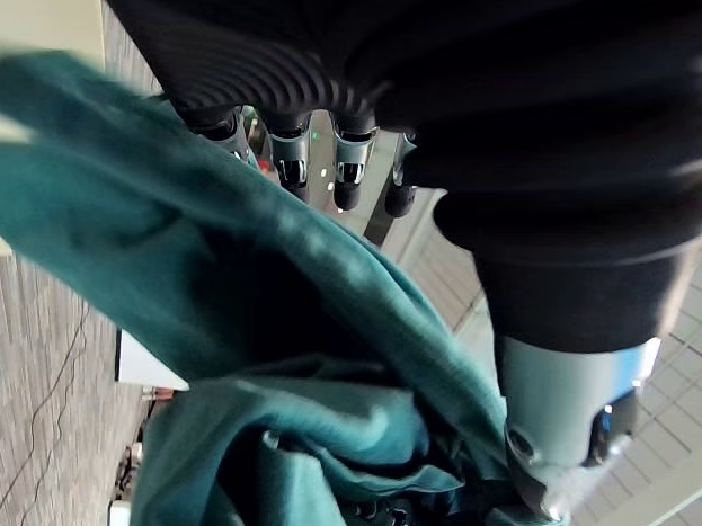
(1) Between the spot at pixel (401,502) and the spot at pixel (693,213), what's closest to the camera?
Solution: Between the spot at pixel (401,502) and the spot at pixel (693,213), the one more in the foreground is the spot at pixel (693,213).
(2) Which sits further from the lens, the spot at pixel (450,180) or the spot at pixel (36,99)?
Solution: Depth comparison of the spot at pixel (36,99) and the spot at pixel (450,180): the farther is the spot at pixel (36,99).
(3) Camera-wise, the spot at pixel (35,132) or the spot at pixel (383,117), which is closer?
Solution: Looking at the spot at pixel (35,132) and the spot at pixel (383,117), the camera sits closer to the spot at pixel (383,117).
